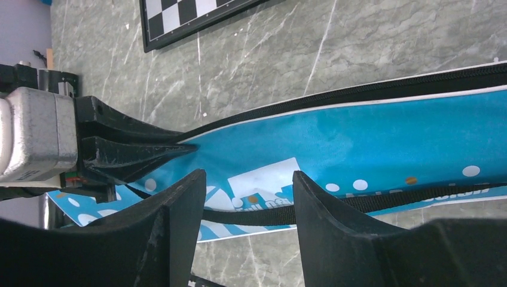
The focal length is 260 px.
If you kept only the pixel columns with index above width / 2, would the part of the bag at 403,136 still be visible?
=> Yes
Drag the bag at 403,136 horizontally toward the nearest side edge of the frame. Which of its sides is at the front, right or left?
=> Right
